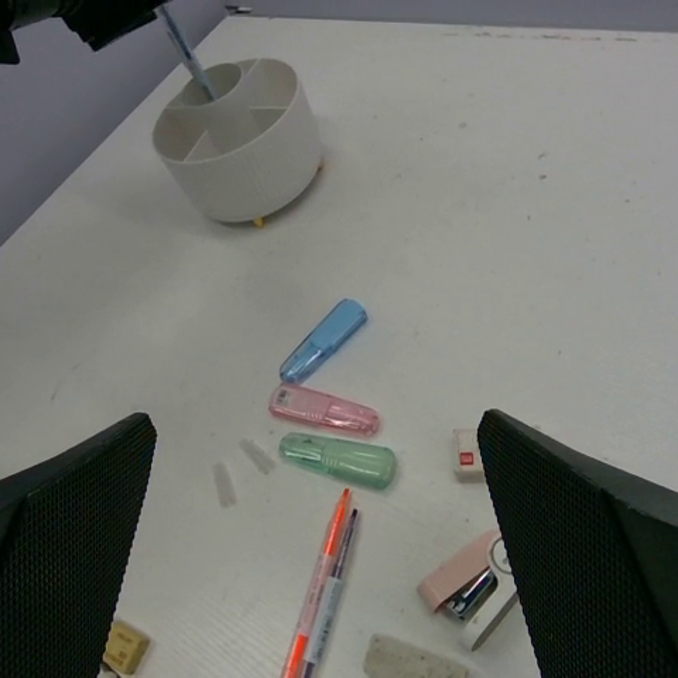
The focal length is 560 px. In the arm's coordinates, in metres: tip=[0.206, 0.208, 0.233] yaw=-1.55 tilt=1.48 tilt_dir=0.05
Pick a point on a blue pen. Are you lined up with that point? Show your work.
Blue pen: pixel (335, 582)
Going straight down, the gripper lands at: (436, 574)
Offset right in the picture ≈ -0.064 m
Offset up in the picture ≈ 0.002 m
Picture right, in the arm's axes = (cos(yaw), sin(yaw)) = (cos(-1.55), sin(-1.55)) = (0.021, -1.000)
Picture up, in the arm's axes = (-sin(yaw), cos(yaw)) = (1.000, 0.021)
Move = offset right · picture right + offset up · picture up = -0.064 · (0.021, -1.000) + 0.002 · (1.000, 0.021) = (0.001, 0.064) m
New position = tip + move = (0.206, 0.208) + (0.001, 0.064) = (0.207, 0.272) m
Length of the move = √(0.001² + 0.064²) = 0.064 m
Lined up (within 0.02 m)? 0.064 ≥ 0.02, so no
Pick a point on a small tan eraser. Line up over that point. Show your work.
Small tan eraser: pixel (126, 646)
Going straight down, the gripper lands at: (436, 574)
Offset right in the picture ≈ -0.204 m
Offset up in the picture ≈ -0.030 m
Picture right, in the arm's axes = (cos(yaw), sin(yaw)) = (cos(-1.55), sin(-1.55)) = (0.021, -1.000)
Picture up, in the arm's axes = (-sin(yaw), cos(yaw)) = (1.000, 0.021)
Move = offset right · picture right + offset up · picture up = -0.204 · (0.021, -1.000) + (-0.030) · (1.000, 0.021) = (-0.034, 0.203) m
New position = tip + move = (0.206, 0.208) + (-0.034, 0.203) = (0.172, 0.411) m
Length of the move = √((-0.034)² + 0.203²) = 0.206 m
Lined up already (within 0.02 m)? 0.206 ≥ 0.02, so no
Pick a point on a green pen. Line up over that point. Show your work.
Green pen: pixel (345, 459)
Going straight down, the gripper lands at: (436, 574)
Offset right in the picture ≈ -0.053 m
Offset up in the picture ≈ 0.079 m
Picture right, in the arm's axes = (cos(yaw), sin(yaw)) = (cos(-1.55), sin(-1.55)) = (0.021, -1.000)
Picture up, in the arm's axes = (-sin(yaw), cos(yaw)) = (1.000, 0.021)
Move = offset right · picture right + offset up · picture up = -0.053 · (0.021, -1.000) + 0.079 · (1.000, 0.021) = (0.078, 0.055) m
New position = tip + move = (0.206, 0.208) + (0.078, 0.055) = (0.284, 0.263) m
Length of the move = √(0.078² + 0.055²) = 0.095 m
Lined up already (within 0.02 m)? 0.095 ≥ 0.02, so no
